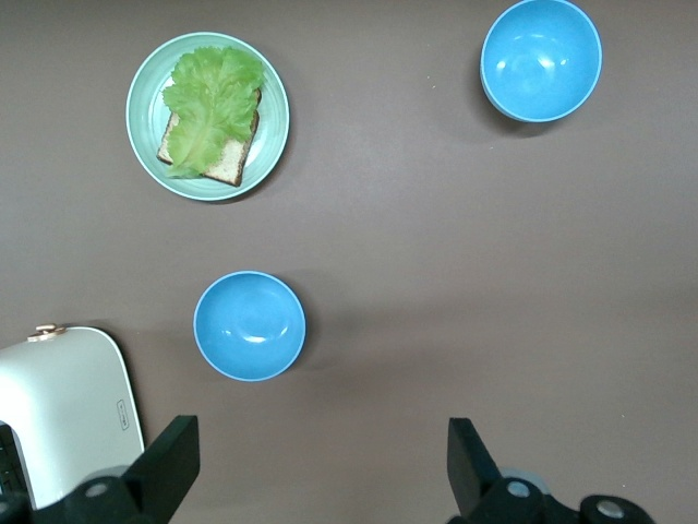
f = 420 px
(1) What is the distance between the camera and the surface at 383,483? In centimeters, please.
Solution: About 57.6 cm
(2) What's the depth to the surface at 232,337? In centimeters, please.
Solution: About 54.0 cm
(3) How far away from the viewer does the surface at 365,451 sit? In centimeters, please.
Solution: About 57.2 cm
